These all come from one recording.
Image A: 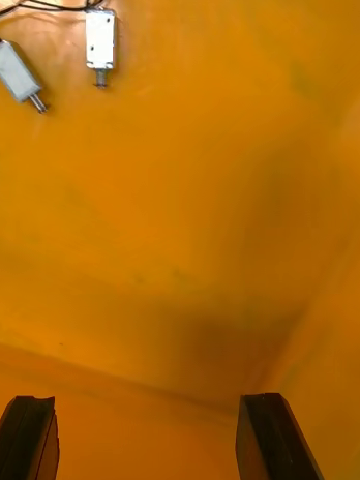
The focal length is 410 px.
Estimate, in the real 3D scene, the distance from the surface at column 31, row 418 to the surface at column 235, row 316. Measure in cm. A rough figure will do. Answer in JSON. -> {"answer_cm": 13}
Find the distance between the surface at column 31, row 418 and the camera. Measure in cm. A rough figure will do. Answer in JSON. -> {"answer_cm": 9}
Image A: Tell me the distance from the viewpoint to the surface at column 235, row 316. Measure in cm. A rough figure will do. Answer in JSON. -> {"answer_cm": 21}
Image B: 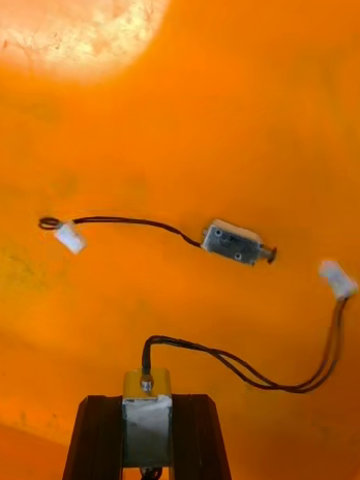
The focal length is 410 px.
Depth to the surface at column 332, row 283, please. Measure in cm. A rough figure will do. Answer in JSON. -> {"answer_cm": 17}
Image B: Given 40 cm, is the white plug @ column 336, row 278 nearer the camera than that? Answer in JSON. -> {"answer": true}
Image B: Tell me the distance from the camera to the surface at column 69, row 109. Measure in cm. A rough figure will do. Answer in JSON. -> {"answer_cm": 14}
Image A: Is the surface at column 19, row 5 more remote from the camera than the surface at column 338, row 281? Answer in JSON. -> {"answer": false}
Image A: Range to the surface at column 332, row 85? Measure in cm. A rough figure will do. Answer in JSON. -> {"answer_cm": 17}
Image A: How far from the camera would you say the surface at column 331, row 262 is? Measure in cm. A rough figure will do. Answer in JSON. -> {"answer_cm": 20}
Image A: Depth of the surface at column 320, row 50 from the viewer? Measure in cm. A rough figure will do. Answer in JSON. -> {"answer_cm": 16}
